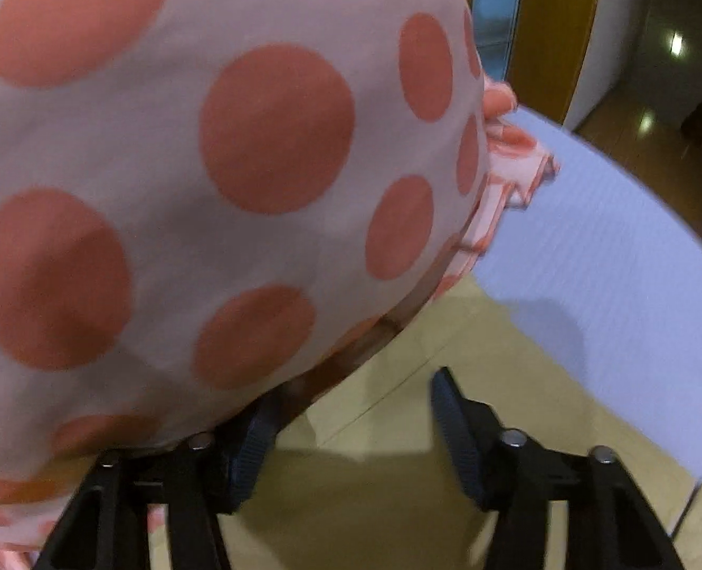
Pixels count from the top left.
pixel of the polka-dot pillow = 174,188
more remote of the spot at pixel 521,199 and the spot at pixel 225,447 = the spot at pixel 521,199
